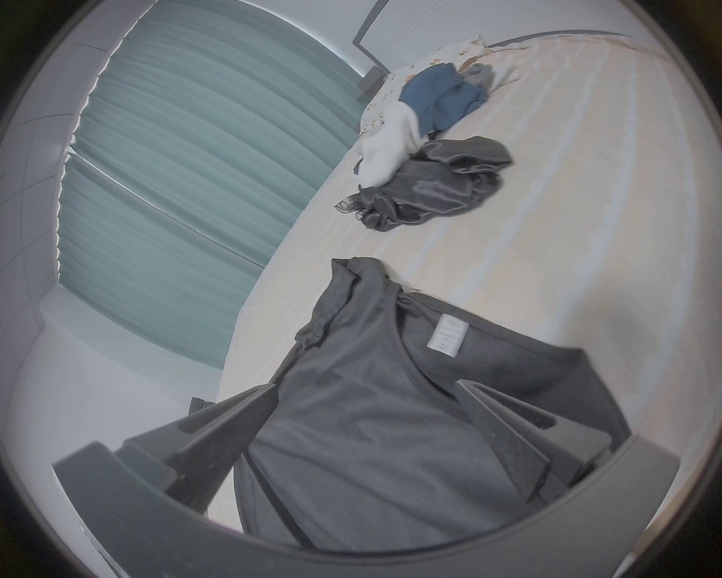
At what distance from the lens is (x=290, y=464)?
210mm

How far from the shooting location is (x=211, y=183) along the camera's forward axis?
109.9 cm

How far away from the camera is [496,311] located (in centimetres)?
13.3

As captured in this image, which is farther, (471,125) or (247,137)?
(247,137)

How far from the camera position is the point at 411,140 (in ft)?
0.849

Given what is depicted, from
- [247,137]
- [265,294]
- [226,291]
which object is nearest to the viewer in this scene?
[265,294]

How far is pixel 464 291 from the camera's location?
0.530ft

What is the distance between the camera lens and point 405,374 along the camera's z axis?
0.163 m

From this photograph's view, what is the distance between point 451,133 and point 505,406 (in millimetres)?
426

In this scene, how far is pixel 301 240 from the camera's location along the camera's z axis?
2.435ft

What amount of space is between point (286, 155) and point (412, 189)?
1402 millimetres

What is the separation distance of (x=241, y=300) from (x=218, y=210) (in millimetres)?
846

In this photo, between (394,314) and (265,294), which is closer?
(394,314)

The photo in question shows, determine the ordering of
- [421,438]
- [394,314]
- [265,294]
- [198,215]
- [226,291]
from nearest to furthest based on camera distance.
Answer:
[421,438] → [394,314] → [265,294] → [198,215] → [226,291]

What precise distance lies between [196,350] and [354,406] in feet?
8.370

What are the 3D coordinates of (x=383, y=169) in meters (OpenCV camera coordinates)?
(0.036, -0.188, 0.277)

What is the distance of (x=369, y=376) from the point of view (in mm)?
191

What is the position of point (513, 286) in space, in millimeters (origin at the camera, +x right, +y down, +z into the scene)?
(121, -3, 129)

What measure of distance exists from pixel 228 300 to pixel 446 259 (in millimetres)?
1989

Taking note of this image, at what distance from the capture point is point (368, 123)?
0.836 meters

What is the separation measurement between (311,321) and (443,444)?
254 millimetres

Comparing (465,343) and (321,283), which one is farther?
(321,283)

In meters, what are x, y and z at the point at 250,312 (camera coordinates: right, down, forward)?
(-0.583, 0.122, 0.945)
